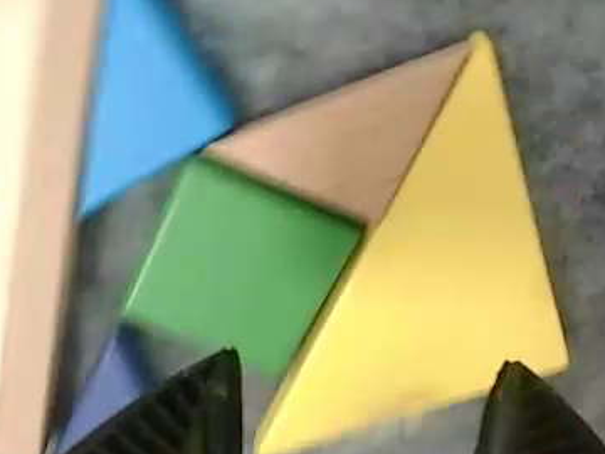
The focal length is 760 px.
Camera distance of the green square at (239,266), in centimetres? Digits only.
14.3
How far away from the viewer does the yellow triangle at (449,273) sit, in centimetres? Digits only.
14.6
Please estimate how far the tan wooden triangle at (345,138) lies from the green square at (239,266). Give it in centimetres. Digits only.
3.1
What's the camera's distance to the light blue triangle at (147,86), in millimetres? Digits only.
130
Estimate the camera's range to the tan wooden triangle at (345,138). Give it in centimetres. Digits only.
13.4
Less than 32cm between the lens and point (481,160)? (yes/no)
yes
